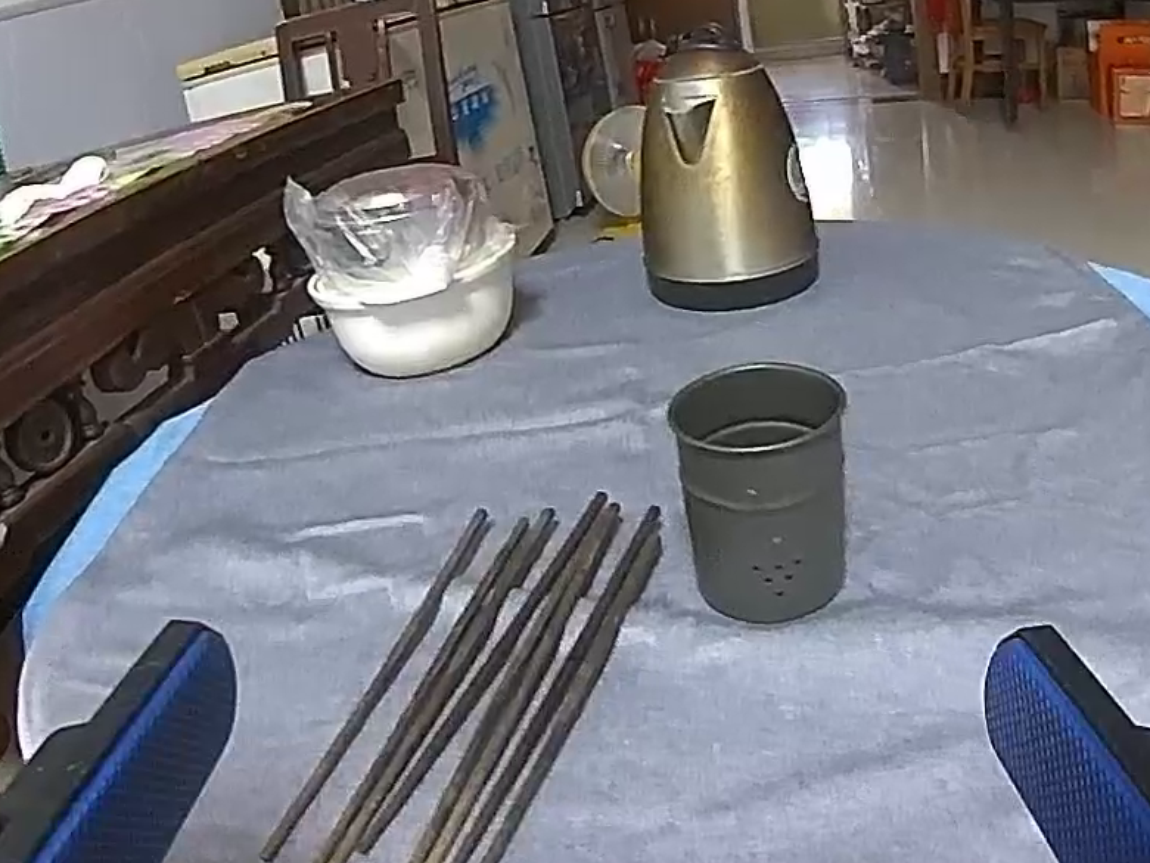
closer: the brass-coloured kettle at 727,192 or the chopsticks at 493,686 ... The chopsticks.
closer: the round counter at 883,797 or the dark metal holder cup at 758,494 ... The round counter.
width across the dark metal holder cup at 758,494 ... 7 centimeters.
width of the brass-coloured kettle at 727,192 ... 14 centimeters.
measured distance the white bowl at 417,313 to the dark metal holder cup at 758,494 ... 40 centimeters.
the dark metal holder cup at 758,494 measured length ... 13 centimeters.
